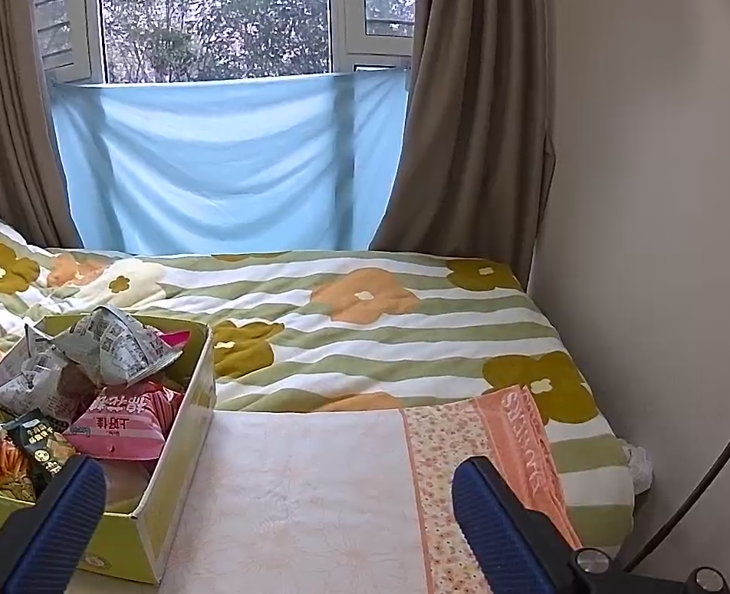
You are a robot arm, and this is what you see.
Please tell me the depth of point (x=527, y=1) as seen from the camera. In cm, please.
126.2 centimetres from the camera.
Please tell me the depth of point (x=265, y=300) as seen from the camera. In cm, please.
118.0 centimetres from the camera.
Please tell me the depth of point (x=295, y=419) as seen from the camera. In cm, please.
56.5 centimetres from the camera.
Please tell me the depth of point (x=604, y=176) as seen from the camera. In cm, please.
112.3 centimetres from the camera.
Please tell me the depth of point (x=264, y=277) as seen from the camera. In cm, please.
127.1 centimetres from the camera.
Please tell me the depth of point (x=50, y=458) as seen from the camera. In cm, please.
34.4 centimetres from the camera.
